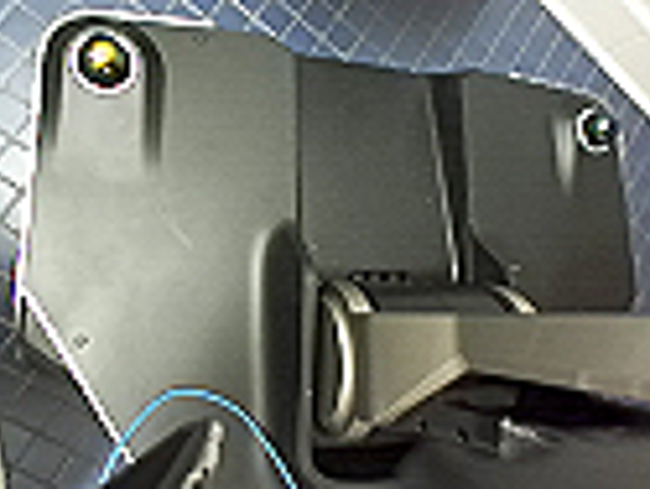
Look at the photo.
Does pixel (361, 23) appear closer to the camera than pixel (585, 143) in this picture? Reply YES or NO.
NO
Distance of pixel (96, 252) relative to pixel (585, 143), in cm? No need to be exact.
55 cm
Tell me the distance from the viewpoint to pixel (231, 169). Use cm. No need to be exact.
42 cm
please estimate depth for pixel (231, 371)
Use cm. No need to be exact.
38 cm
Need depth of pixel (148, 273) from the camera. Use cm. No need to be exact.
38 cm
